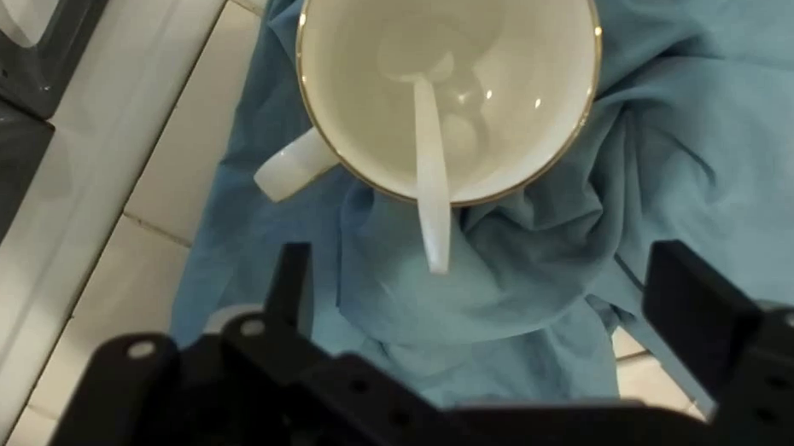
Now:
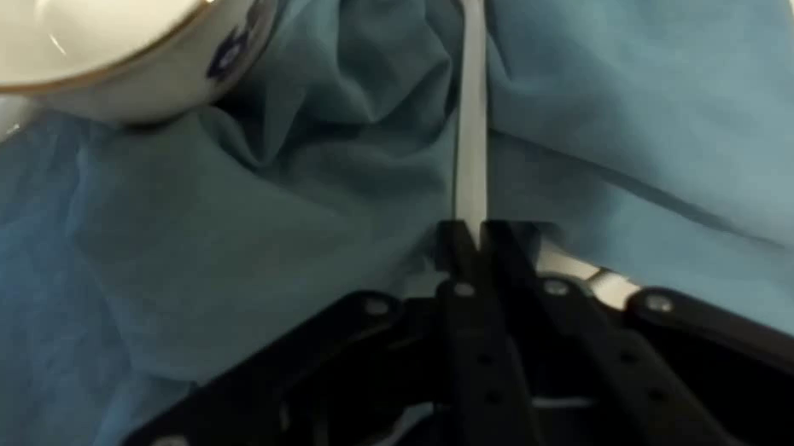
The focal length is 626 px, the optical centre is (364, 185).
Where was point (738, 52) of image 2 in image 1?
out of view
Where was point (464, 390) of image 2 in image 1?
on the gripper
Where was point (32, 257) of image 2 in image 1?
[296, 220]
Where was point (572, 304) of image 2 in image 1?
on the gripper
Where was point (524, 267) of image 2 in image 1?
on the gripper
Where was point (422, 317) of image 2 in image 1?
on the gripper
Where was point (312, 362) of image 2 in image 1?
on the gripper
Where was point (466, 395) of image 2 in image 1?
on the gripper
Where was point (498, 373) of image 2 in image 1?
on the gripper
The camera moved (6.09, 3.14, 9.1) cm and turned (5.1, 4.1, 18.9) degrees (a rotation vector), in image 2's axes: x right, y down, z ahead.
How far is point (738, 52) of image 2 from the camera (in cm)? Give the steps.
Match in image 1: out of view, so can't triangulate
Depth by eye ≈ 19.9 cm
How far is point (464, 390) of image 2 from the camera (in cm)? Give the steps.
Match in image 1: it moves with the camera, so can't triangulate
Depth by eye ≈ 9.0 cm
